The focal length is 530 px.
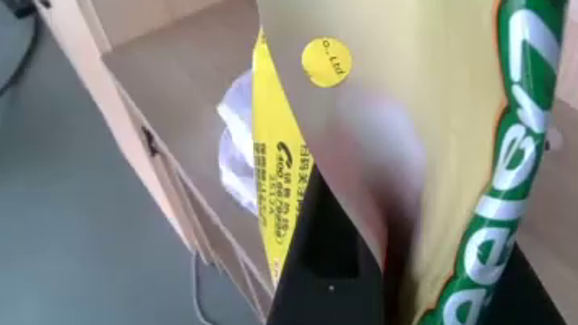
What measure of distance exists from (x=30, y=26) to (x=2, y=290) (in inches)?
47.59

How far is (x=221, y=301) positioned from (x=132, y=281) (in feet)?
0.822

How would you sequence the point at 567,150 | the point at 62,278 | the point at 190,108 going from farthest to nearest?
the point at 62,278, the point at 190,108, the point at 567,150

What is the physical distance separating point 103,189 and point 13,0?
3.846 ft

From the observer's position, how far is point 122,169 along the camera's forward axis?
166.1 centimetres

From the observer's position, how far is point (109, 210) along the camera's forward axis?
1.576 meters

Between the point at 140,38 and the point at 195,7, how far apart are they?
109mm

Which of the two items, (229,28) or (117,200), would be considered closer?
(229,28)

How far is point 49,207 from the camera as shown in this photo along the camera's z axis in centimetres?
161.2

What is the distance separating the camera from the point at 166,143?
30.33 inches

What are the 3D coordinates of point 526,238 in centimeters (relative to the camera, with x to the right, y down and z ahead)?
(26.6, 8.5, 57.6)

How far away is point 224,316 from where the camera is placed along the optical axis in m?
1.307

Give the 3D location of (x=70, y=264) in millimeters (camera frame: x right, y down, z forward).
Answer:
(-580, 270, 1476)

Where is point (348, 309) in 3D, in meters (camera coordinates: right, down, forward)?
(0.008, 0.021, 0.075)

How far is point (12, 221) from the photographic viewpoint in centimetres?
159.4

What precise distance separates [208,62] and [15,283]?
95.3 cm

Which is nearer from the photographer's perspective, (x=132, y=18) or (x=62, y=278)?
(x=132, y=18)

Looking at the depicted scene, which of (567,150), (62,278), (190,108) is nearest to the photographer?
(567,150)

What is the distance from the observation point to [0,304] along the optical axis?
4.682ft

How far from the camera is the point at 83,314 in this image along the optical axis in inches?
54.05

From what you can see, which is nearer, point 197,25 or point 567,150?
point 567,150

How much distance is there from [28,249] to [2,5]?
132.1cm

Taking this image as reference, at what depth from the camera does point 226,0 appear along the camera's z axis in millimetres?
955
